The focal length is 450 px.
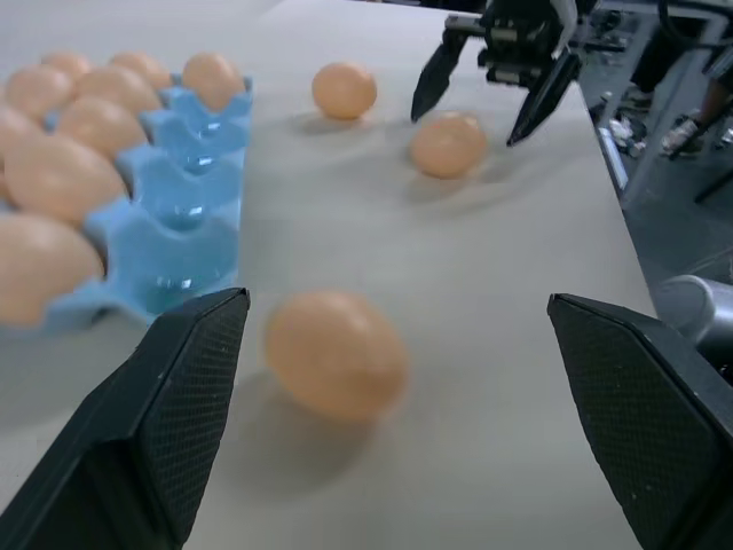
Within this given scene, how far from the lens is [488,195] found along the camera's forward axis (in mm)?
278

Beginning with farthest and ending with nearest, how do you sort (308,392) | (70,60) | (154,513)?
(70,60) → (308,392) → (154,513)

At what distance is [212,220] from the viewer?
0.603ft

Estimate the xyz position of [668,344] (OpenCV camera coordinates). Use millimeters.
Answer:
(48, 11, 71)

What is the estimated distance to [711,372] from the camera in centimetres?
6.5

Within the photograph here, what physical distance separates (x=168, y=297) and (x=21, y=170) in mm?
74

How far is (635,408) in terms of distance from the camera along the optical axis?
72 mm

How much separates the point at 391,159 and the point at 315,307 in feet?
0.60

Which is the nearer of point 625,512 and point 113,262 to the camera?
point 625,512

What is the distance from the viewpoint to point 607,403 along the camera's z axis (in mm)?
79

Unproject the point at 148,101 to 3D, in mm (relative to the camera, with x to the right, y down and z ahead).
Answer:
(-125, -100, 255)

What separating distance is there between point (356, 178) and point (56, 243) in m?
0.17

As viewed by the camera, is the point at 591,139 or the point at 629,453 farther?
the point at 591,139

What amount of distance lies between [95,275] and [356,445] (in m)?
0.11

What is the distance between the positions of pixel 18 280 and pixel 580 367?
0.16 m

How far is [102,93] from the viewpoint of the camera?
0.24 m

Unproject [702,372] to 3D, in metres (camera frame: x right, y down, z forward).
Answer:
(0.049, 0.014, 0.065)

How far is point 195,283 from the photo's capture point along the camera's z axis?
0.602 ft

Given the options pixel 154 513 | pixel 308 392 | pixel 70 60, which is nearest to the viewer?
pixel 154 513

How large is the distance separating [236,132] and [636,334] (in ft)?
0.76

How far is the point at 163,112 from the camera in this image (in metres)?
0.24

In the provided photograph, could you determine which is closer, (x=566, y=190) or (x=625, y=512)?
(x=625, y=512)

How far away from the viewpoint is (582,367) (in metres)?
0.09
